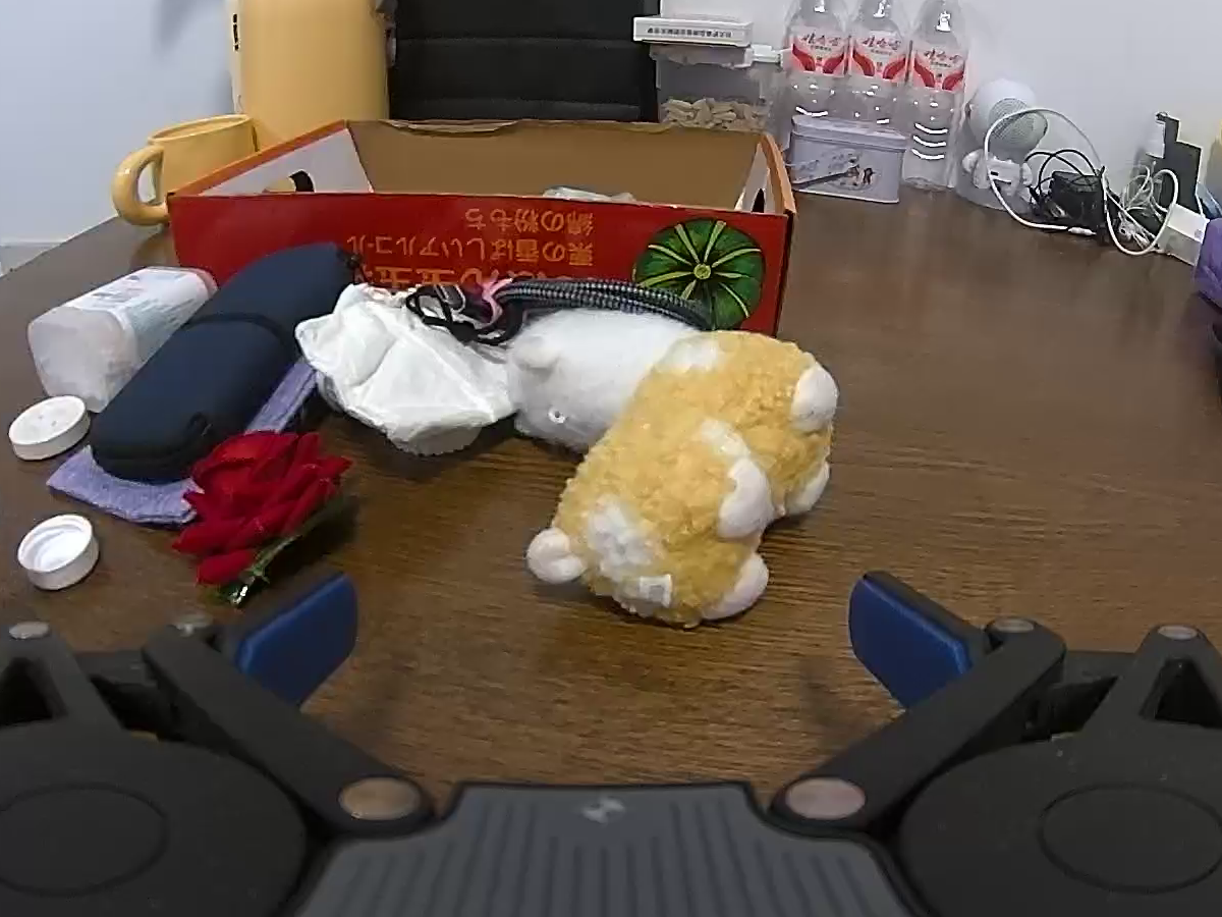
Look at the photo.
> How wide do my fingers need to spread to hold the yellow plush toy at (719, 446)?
5.1 centimeters.
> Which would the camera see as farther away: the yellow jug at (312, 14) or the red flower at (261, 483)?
The yellow jug.
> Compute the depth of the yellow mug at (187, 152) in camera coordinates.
53.2 centimeters.
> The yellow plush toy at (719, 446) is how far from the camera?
19.5 centimeters.
